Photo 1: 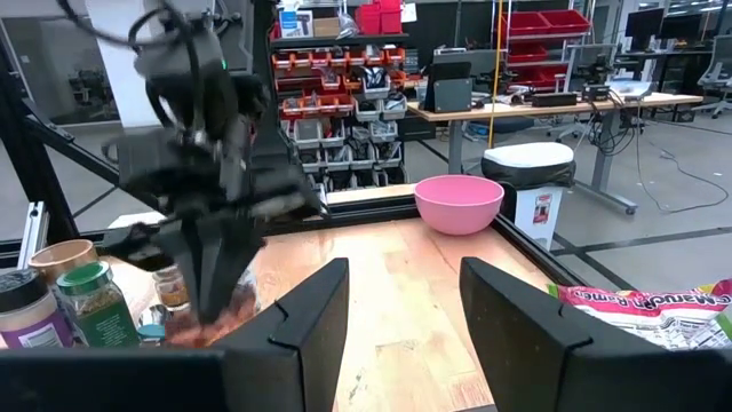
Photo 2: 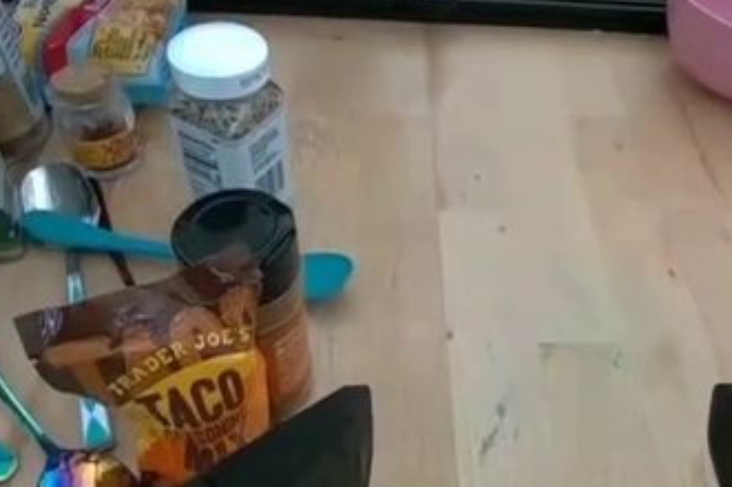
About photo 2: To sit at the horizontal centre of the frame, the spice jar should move right.
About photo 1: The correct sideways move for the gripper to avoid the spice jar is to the right.
